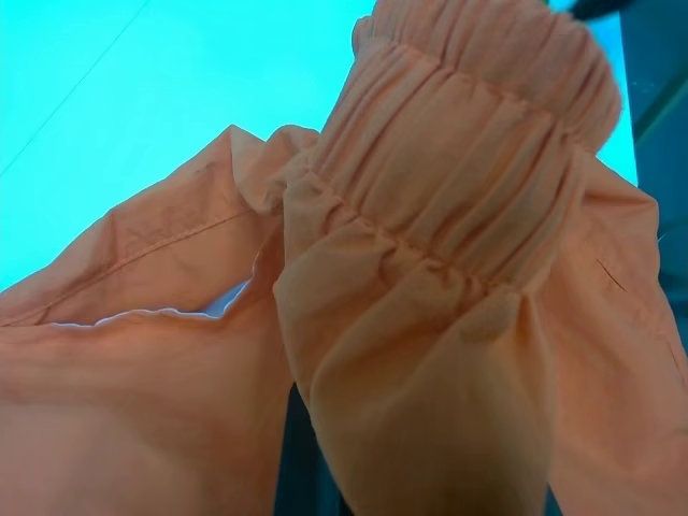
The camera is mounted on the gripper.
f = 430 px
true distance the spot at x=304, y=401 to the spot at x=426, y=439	2.2 centimeters
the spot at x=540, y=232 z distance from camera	8.0 centimeters
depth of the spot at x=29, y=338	13.8 centimeters
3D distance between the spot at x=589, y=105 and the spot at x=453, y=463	6.9 centimeters
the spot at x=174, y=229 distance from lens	13.6 centimeters
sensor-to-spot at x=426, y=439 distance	7.5 centimeters
